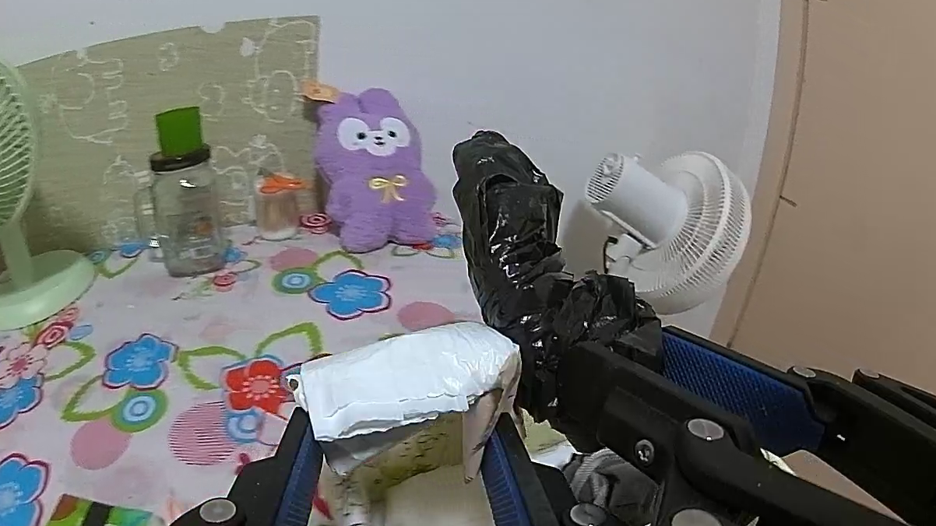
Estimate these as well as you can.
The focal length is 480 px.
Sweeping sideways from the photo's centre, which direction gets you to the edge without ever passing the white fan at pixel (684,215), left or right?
Left.
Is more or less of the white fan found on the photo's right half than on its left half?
More.
